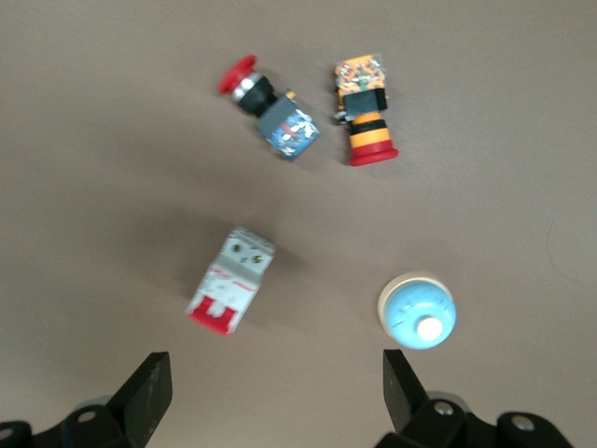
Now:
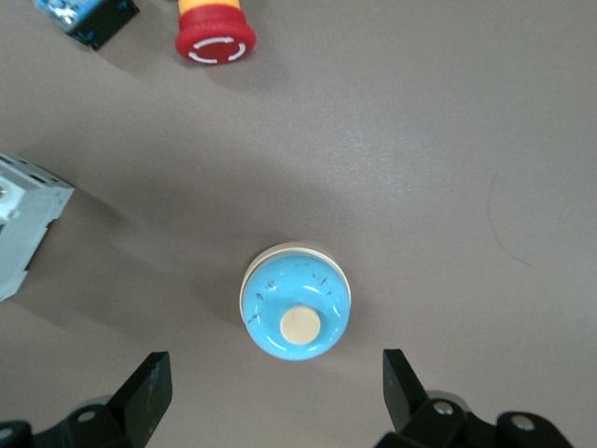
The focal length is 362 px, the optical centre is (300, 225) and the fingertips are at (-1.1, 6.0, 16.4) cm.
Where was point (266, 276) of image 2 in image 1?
[404, 298]
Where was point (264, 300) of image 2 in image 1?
[404, 313]
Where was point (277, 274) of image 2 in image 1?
[411, 297]
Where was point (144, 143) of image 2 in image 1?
[318, 215]
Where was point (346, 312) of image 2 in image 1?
[454, 317]
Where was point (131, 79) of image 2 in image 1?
[310, 175]
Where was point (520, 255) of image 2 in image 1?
[569, 275]
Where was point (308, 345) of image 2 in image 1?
[433, 340]
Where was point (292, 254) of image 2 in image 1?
[416, 282]
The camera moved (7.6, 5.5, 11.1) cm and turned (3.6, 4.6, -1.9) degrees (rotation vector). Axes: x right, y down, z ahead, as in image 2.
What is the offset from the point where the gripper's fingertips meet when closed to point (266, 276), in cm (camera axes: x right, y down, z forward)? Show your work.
In image 1: (404, 298)
Lens distortion: small
Without the rotation = (404, 298) rotated by (-3.6, -4.6, 1.9) degrees = (372, 323)
Shift in x = 372 - 266 = 106 px
Pixels from centre = 372 - 300 = 72 px
Depth = (focal length × move right - pixels from centre × move ahead) / shift = (362 × 7.6 - 72 × 11.1) / 106 = (2751.2 - 799.2) / 106 = 1952 / 106 = 18.4 cm
Right of the camera = (x - centre x) × depth / focal length = (266 - 300) × 18.4 / 362 = -1.7 cm
Down from the camera = (y - centre y) × depth / focal length = (276 - 225) × 18.4 / 362 = 2.6 cm
Offset = (right, down, depth) - fingertips = (-1.7, 2.6, 18.4) - (-1.1, 6.0, 16.4) = (-0.6, -3.4, 2.0) cm
Between the fingers? no
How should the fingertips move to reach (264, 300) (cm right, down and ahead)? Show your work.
In image 1: (404, 313)
Lens distortion: small
Without the rotation = (404, 313) rotated by (-3.6, -4.6, 1.9) degrees = (371, 338)
Shift in x = 371 - 264 = 107 px
Pixels from centre = 371 - 300 = 71 px
Depth = (focal length × move right - pixels from centre × move ahead) / shift = (362 × 7.6 - 71 × 11.1) / 107 = (2751.2 - 788.1) / 107 = 1963.1 / 107 = 18.3 cm
Right of the camera = (x - centre x) × depth / focal length = (264 - 300) × 18.3 / 362 = -1.8 cm
Down from the camera = (y - centre y) × depth / focal length = (300 - 225) × 18.3 / 362 = 3.8 cm
Offset = (right, down, depth) - fingertips = (-1.8, 3.8, 18.3) - (-1.1, 6.0, 16.4) = (-0.7, -2.2, 1.9) cm
Between the fingers? no
